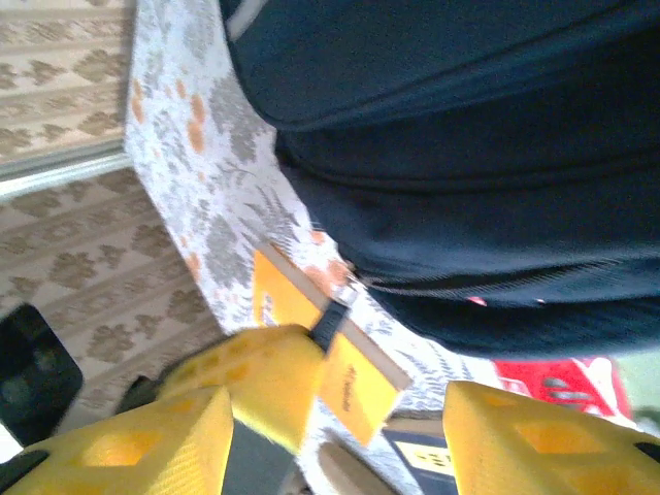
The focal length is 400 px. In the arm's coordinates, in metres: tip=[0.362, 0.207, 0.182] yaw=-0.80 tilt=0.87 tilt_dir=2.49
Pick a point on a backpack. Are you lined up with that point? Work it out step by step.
Backpack: at (470, 143)
Where the gripper would land if it went straight down: (605, 196)
Offset right in the picture ≈ -0.027 m
Offset up in the picture ≈ 0.036 m
Picture right, in the arm's axes = (cos(yaw), sin(yaw)) = (cos(-0.80), sin(-0.80)) = (0.697, -0.717)
Picture up, in the arm's axes = (-sin(yaw), cos(yaw)) = (0.717, 0.697)
Move = offset right × picture right + offset up × picture up = -0.027 × (0.697, -0.717) + 0.036 × (0.717, 0.697) = (0.007, 0.044) m
Goal = tip + move = (0.362, 0.207) + (0.007, 0.044) = (0.369, 0.251) m
Distance to move = √(0.007² + 0.044²) = 0.045 m
Lined up (within 0.02 m)? 0.045 ≥ 0.02, so no
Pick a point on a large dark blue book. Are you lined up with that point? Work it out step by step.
Large dark blue book: at (418, 440)
Where the gripper would land if it went straight down: (605, 196)
Offset right in the picture ≈ -0.067 m
Offset up in the picture ≈ -0.250 m
Picture right, in the arm's axes = (cos(yaw), sin(yaw)) = (cos(-0.80), sin(-0.80)) = (0.697, -0.717)
Picture up, in the arm's axes = (-sin(yaw), cos(yaw)) = (0.717, 0.697)
Move = offset right × picture right + offset up × picture up = -0.067 × (0.697, -0.717) + (-0.250) × (0.717, 0.697) = (-0.226, -0.126) m
Goal = tip + move = (0.362, 0.207) + (-0.226, -0.126) = (0.136, 0.081) m
Distance to move = √((-0.226)² + (-0.126)²) = 0.259 m
Lined up (within 0.02 m)? 0.259 ≥ 0.02, so no
